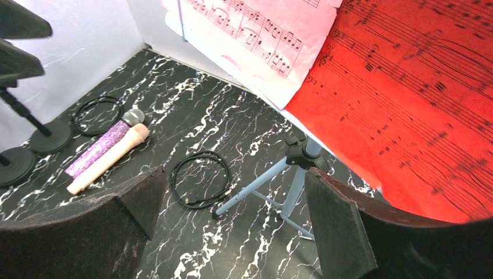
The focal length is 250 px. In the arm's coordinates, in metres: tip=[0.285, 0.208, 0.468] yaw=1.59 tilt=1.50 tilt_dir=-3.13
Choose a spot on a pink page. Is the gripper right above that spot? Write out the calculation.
Pink page: at (265, 34)
Going straight down, the gripper lands: below the picture
Offset right in the picture: about 0.025 m
Offset up in the picture: about 0.113 m
Picture right, in the arm's axes = (cos(yaw), sin(yaw)) = (cos(1.59), sin(1.59)) = (-0.019, 1.000)
Picture up, in the arm's axes = (-sin(yaw), cos(yaw)) = (-1.000, -0.019)
Move = offset right * picture right + offset up * picture up = 0.025 * (-0.019, 1.000) + 0.113 * (-1.000, -0.019) = (-0.113, 0.023) m
Target = tip + move = (0.285, 0.208) + (-0.113, 0.023) = (0.172, 0.231) m
Distance to move = sqrt((-0.113)^2 + 0.023^2) = 0.115 m
Lined up (within 0.02 m)? 0.115 >= 0.02, so no
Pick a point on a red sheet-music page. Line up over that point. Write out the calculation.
Red sheet-music page: at (392, 99)
Going straight down, the gripper lands: below the picture
Offset right in the picture: about 0.096 m
Offset up in the picture: about 0.034 m
Picture right, in the arm's axes = (cos(yaw), sin(yaw)) = (cos(1.59), sin(1.59)) = (-0.019, 1.000)
Picture up, in the arm's axes = (-sin(yaw), cos(yaw)) = (-1.000, -0.019)
Move = offset right * picture right + offset up * picture up = 0.096 * (-0.019, 1.000) + 0.034 * (-1.000, -0.019) = (-0.036, 0.095) m
Target = tip + move = (0.285, 0.208) + (-0.036, 0.095) = (0.249, 0.303) m
Distance to move = sqrt((-0.036)^2 + 0.095^2) = 0.102 m
Lined up before the move (within 0.02 m)? 0.102 >= 0.02, so no
